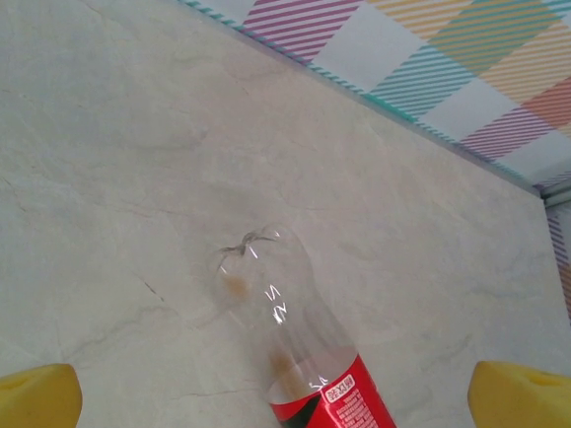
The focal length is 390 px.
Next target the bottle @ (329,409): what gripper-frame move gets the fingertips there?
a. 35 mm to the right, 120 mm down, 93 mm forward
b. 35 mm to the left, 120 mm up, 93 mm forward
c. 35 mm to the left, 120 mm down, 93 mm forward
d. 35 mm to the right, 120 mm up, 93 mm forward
a
